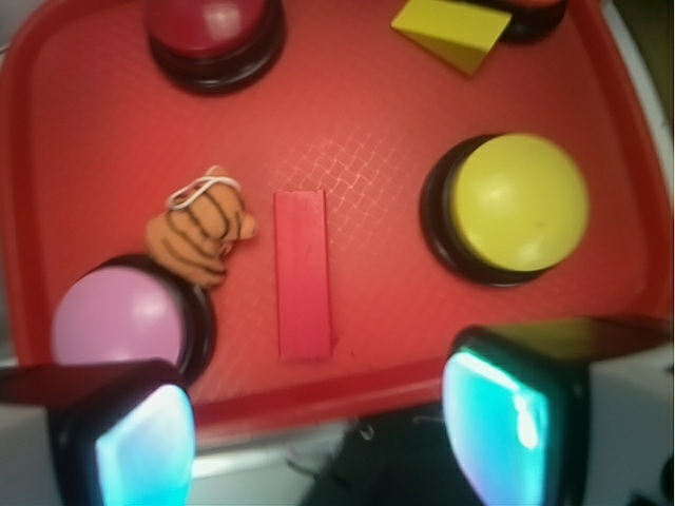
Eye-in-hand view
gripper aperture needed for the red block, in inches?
1.1
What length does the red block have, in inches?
3.8
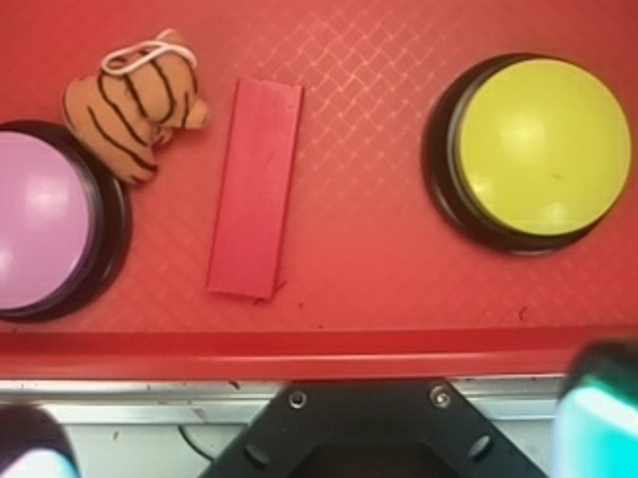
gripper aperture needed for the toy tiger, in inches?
2.3
